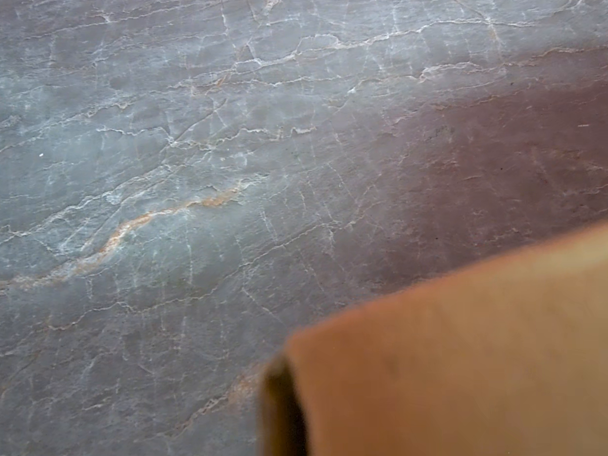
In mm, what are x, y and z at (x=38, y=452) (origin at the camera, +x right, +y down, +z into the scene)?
(-123, 98, 176)

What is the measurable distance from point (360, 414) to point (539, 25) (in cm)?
26.2

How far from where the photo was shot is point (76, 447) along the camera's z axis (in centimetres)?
17.3

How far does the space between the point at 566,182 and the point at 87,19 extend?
1.233ft

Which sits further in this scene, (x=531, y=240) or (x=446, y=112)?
(x=446, y=112)

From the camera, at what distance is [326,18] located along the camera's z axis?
0.814 ft

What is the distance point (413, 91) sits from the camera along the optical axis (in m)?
0.21

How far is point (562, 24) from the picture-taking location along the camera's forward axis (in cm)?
20.7

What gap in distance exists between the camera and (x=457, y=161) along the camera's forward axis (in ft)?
0.61

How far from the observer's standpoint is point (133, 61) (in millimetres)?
267

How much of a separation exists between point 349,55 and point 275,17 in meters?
0.07

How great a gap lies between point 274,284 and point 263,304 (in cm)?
1.1

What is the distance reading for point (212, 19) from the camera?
27.0cm

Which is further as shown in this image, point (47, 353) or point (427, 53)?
point (427, 53)

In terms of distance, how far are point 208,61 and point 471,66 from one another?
0.19 meters

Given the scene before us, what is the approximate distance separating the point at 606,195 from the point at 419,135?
10.7cm

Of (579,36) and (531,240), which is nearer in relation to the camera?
(531,240)

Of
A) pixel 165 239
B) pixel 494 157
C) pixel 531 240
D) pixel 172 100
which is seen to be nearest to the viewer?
pixel 531 240

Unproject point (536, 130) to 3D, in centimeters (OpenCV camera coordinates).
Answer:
(14.1, -5.6, 18.3)

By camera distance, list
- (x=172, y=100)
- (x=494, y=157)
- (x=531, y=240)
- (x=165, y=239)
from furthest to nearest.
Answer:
1. (x=172, y=100)
2. (x=165, y=239)
3. (x=494, y=157)
4. (x=531, y=240)

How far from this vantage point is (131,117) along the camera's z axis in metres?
0.24

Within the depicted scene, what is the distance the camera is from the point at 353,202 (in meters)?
0.19

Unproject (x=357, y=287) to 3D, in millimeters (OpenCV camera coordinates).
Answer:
(29, 29, 173)
